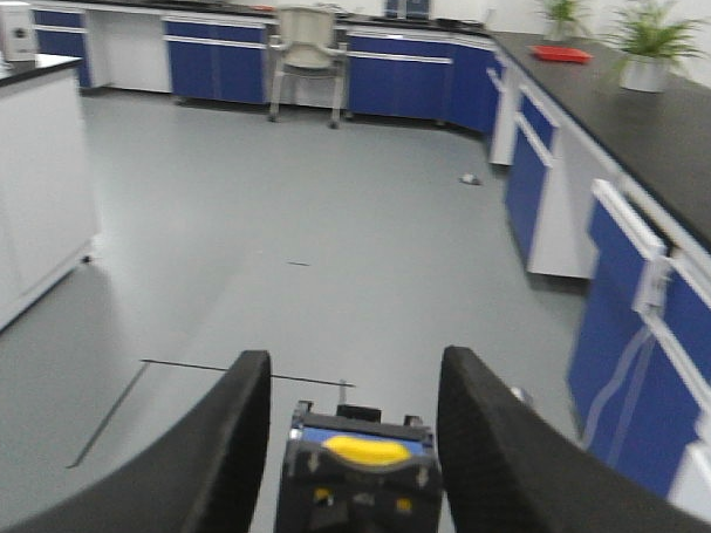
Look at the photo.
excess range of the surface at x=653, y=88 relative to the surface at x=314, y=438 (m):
2.04
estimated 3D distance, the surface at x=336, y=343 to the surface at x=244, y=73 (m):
3.30
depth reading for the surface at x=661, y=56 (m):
2.13
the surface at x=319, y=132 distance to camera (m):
4.37
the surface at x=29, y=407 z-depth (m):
1.59
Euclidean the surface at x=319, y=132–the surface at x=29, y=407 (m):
3.17
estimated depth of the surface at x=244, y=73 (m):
4.57
